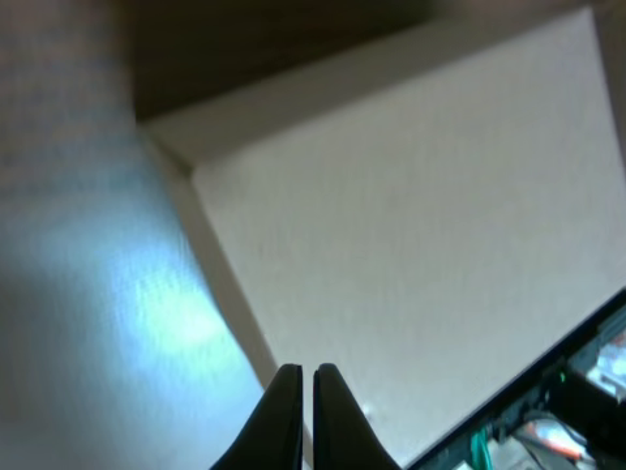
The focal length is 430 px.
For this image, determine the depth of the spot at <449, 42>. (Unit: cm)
Around 19.6 centimetres
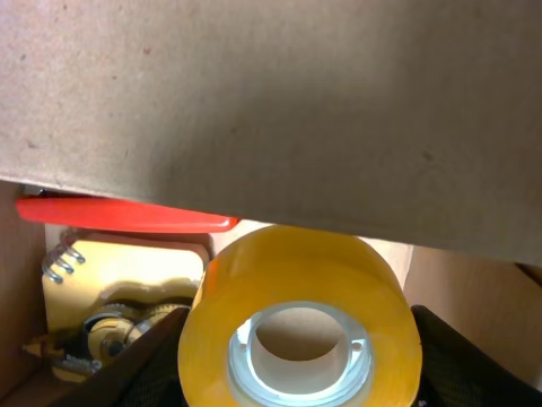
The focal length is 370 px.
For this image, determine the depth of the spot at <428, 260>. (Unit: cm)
Around 13.2 centimetres
